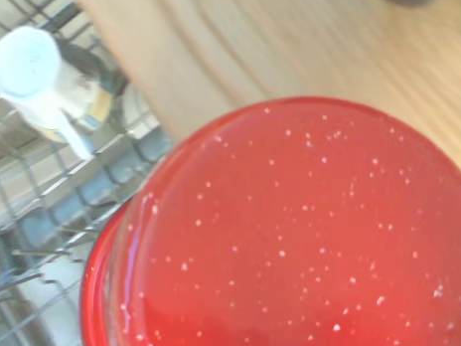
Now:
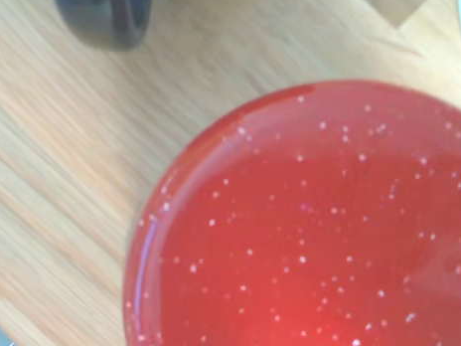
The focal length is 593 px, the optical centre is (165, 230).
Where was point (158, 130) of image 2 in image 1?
[410, 86]
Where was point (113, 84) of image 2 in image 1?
[376, 41]
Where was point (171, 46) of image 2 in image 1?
[435, 15]
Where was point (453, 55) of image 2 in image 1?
out of view
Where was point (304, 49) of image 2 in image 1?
out of view
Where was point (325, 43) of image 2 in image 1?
out of view
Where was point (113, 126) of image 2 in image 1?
[369, 77]
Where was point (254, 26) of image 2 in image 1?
out of view
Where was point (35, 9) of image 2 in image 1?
out of view
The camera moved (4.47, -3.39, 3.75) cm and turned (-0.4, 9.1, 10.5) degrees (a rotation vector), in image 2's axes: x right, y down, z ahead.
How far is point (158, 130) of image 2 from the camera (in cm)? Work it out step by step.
In image 1: (410, 86)
Lens distortion: small
With the camera's turn undone = (410, 86) rotated by (0.4, -9.1, -10.5) degrees = (278, 56)
Parallax in x = 278 - 158 = 120 px
Pixels from centre = 278 - 165 = 113 px
Depth = (focal length * move right - pixels from centre * move ahead) / parallax = (593 * 4.47 - 113 * 3.75) / 120 = (2650.71 - 423.75) / 120 = 2226.96 / 120 = 18.6 cm
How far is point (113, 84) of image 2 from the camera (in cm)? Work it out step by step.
In image 1: (376, 41)
Lens distortion: small
With the camera's turn undone = (376, 41) rotated by (0.4, -9.1, -10.5) degrees = (239, 18)
Parallax in x = 239 - 113 = 126 px
Pixels from centre = 239 - 165 = 74 px
Depth = (focal length * move right - pixels from centre * move ahead) / parallax = (593 * 4.47 - 74 * 3.75) / 126 = (2650.71 - 277.5) / 126 = 2373.21 / 126 = 18.8 cm
